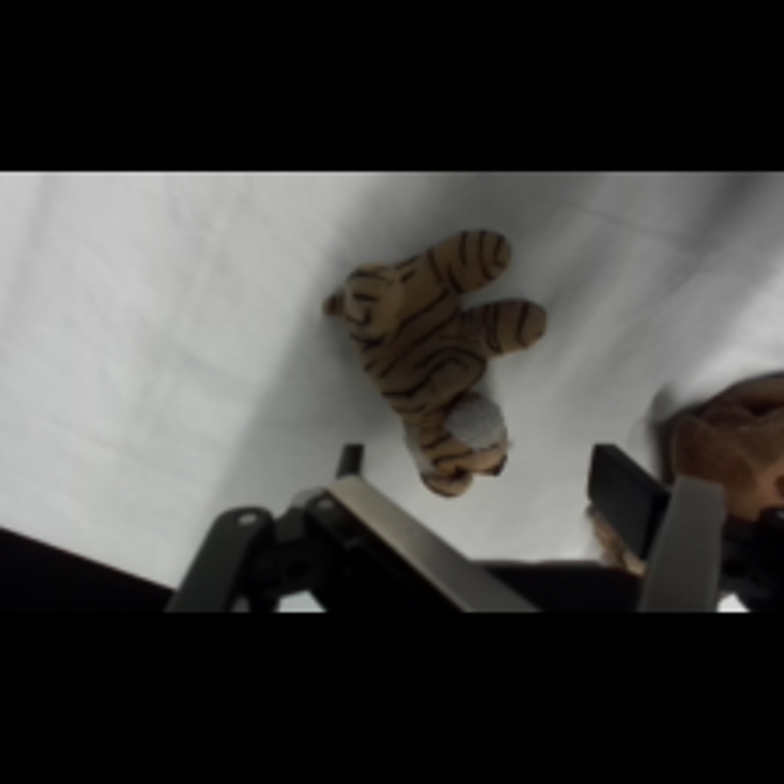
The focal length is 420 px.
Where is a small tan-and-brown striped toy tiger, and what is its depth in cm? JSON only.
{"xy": [411, 330], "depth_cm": 21.4}
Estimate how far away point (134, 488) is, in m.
0.283
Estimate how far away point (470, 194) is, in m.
0.236
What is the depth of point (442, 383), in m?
0.210
